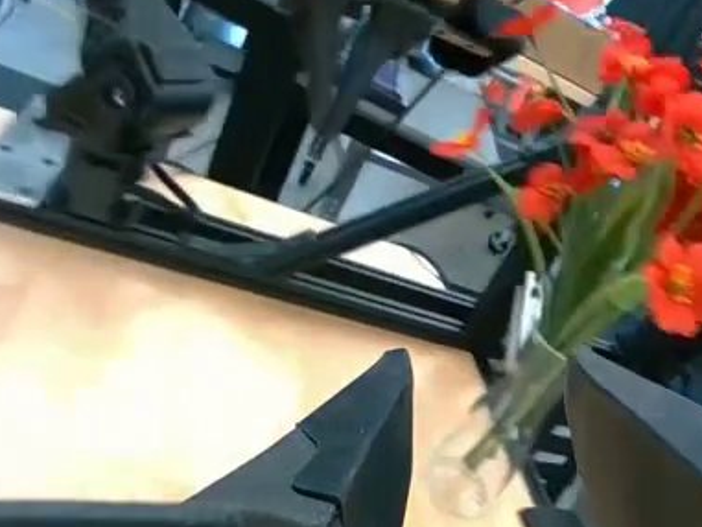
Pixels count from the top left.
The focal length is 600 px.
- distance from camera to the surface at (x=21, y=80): 2.48 meters
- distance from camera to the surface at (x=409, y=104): 0.95 meters
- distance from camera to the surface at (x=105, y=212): 0.47 meters
